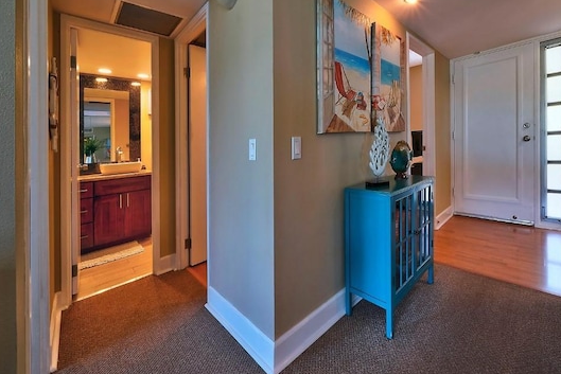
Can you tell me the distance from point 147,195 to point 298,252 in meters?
2.66

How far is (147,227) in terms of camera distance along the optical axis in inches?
139

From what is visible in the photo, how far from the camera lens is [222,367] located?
4.72 feet

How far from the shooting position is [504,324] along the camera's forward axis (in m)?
1.54

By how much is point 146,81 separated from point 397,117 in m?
3.23

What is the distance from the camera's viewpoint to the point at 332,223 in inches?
65.9

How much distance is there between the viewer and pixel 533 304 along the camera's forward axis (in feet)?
5.54

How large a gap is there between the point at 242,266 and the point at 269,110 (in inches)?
35.0

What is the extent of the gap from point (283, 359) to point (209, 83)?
5.58 feet

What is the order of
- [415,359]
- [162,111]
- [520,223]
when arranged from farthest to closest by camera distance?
[520,223] → [162,111] → [415,359]

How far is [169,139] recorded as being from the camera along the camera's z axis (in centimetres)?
252

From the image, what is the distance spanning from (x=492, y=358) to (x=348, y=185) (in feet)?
3.71

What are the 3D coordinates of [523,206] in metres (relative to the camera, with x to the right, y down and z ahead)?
(2.95, 0.23, 3.13)

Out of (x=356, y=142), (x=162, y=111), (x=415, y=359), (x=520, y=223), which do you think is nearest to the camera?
(x=415, y=359)

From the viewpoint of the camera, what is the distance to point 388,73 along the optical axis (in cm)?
202

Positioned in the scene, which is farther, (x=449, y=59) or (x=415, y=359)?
(x=449, y=59)

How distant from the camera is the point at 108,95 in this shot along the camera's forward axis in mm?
3484

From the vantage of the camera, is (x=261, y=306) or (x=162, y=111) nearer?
(x=261, y=306)

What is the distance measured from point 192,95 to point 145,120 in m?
1.60

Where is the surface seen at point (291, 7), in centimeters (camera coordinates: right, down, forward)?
(6, -90, 133)

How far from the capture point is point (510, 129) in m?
3.14

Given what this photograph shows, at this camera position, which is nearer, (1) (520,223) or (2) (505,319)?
(2) (505,319)

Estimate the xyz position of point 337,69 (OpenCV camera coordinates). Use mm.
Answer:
(342, -700, 1567)
